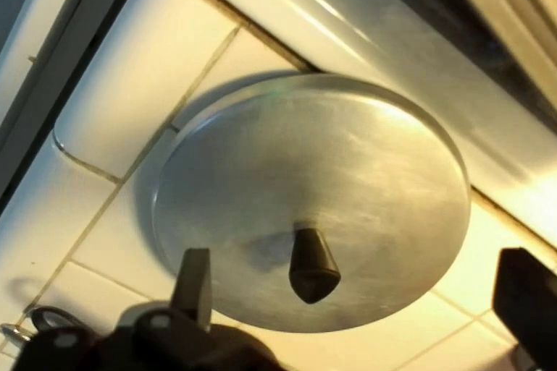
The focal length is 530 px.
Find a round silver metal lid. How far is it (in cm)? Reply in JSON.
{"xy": [314, 153], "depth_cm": 22.7}
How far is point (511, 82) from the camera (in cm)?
23.7
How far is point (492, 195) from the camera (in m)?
0.274
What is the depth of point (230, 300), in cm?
28.6
